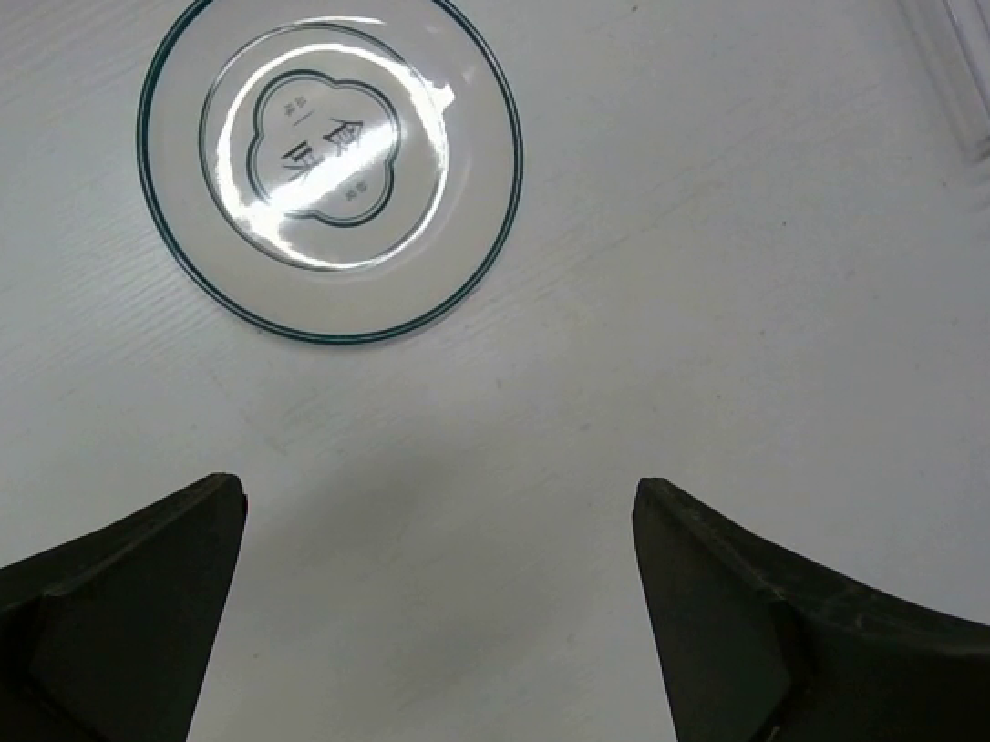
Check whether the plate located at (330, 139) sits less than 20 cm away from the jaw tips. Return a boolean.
False

